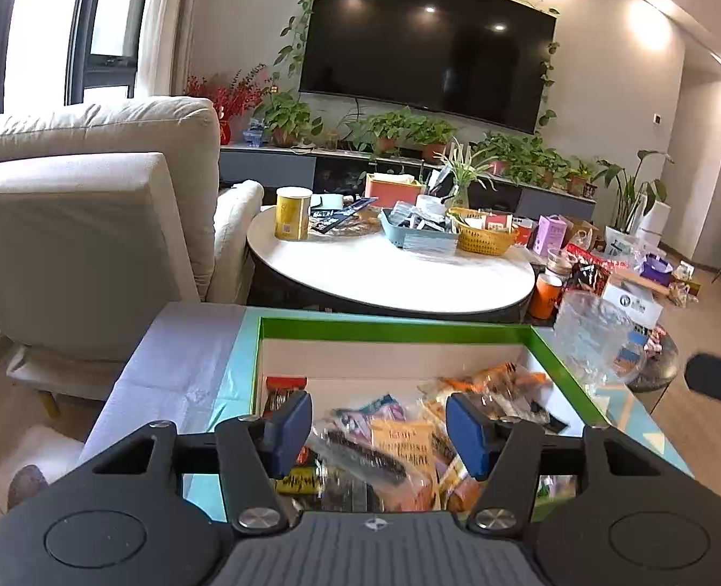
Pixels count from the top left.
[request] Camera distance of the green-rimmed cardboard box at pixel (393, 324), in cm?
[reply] 36.9
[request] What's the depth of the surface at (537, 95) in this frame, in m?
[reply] 2.350
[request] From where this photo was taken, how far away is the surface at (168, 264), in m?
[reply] 0.533
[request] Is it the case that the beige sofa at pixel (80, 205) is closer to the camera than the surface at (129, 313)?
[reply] yes
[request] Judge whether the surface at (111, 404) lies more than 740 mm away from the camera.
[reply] no
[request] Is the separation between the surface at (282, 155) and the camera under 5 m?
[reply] yes
